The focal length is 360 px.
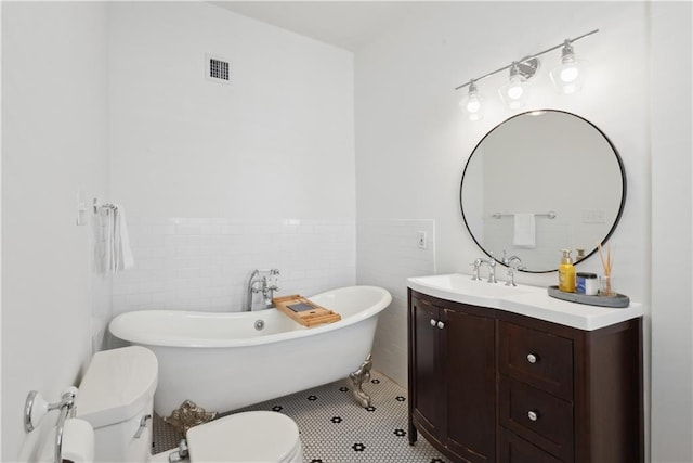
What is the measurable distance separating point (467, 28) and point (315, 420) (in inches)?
108

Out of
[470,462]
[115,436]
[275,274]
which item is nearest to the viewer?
[115,436]

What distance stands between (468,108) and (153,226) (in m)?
2.27

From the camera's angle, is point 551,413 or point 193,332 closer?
point 551,413

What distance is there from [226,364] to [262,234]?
1.20 m

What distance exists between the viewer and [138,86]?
2510 mm

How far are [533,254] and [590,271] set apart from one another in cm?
28

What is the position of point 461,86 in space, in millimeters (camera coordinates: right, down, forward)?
(748, -942, 2318)

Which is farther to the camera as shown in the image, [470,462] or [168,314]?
[168,314]

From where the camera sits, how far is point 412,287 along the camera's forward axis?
2.05 m

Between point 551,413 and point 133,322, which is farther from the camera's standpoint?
point 133,322

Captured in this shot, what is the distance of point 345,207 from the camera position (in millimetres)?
3365

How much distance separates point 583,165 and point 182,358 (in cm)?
227

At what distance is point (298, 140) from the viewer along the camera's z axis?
3139mm

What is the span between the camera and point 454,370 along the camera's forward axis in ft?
5.78

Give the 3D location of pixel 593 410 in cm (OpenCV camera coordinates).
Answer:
(90, 65, 130)

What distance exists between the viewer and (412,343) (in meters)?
2.06

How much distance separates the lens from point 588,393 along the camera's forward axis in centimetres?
128

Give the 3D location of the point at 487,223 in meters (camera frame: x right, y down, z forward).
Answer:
(0.86, -0.05, 2.18)

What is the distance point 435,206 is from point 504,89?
854 millimetres

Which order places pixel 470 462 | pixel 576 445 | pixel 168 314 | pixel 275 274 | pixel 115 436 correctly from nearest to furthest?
1. pixel 115 436
2. pixel 576 445
3. pixel 470 462
4. pixel 168 314
5. pixel 275 274

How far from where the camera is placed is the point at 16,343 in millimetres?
729

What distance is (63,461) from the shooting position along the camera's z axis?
0.81 m
